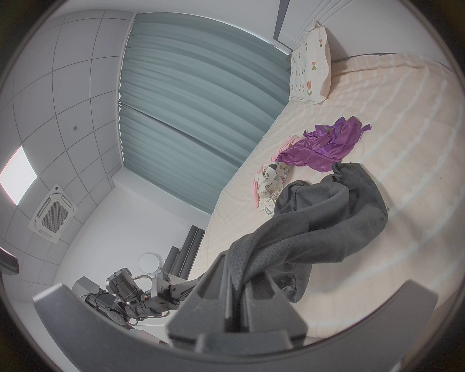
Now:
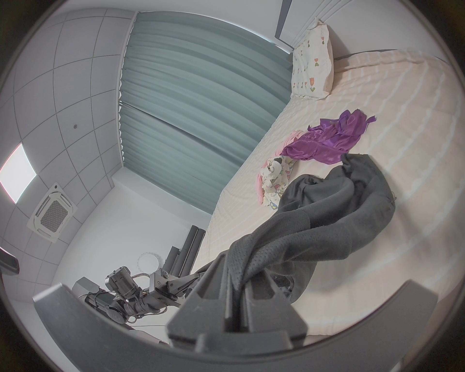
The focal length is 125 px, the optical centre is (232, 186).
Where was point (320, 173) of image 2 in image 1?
[313, 180]
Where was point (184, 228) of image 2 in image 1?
[184, 227]
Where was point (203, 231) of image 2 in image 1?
[203, 231]
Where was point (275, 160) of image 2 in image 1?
[270, 166]
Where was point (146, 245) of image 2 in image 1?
[146, 245]
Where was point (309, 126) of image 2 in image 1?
[305, 131]
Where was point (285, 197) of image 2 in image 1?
[278, 203]
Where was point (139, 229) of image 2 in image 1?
[139, 229]
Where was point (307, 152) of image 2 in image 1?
[301, 159]
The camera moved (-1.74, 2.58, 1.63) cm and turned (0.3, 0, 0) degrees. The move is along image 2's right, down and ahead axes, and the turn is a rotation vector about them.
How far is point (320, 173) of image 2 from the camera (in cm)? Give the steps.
Same point in image 1: (313, 180)
Lens distortion: too large to triangulate
Depth by eye ≈ 35.2 cm
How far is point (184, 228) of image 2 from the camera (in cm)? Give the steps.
Same point in image 1: (184, 227)
Lens distortion: small
With the camera's turn undone = (184, 227) rotated by (-0.3, 0, 0) degrees = (184, 228)
Shift in x = 184 - 184 = 0 px, too small to triangulate
Depth by eye ≈ 284.6 cm
